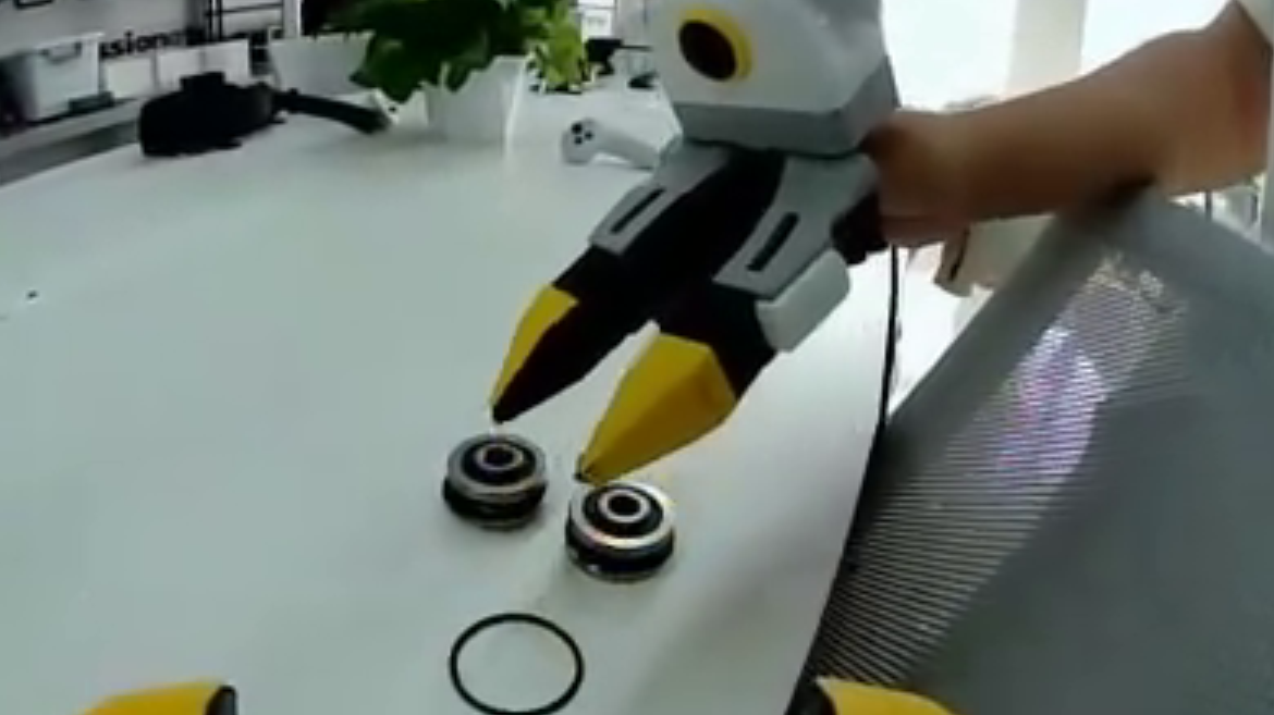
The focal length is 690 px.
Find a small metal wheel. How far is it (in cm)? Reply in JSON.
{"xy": [494, 484], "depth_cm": 27.1}
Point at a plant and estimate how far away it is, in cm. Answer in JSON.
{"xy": [449, 11], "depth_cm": 79.7}
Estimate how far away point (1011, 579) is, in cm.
20.3
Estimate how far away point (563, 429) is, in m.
0.337
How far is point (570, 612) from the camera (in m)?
0.239
